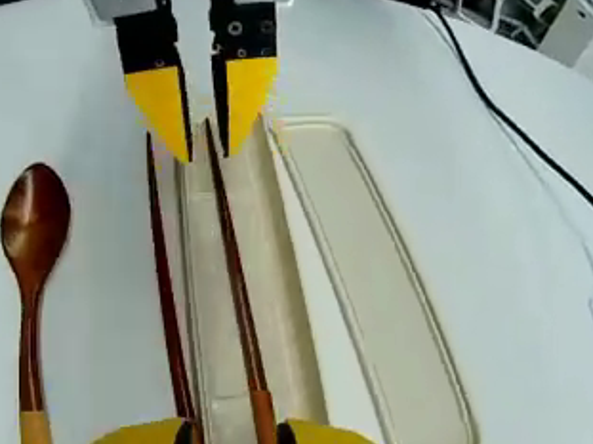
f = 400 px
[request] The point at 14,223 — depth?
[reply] 0.166 meters
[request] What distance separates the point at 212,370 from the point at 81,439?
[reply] 0.068 meters
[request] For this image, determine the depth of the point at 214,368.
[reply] 0.169 meters
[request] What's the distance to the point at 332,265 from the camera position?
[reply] 0.219 meters
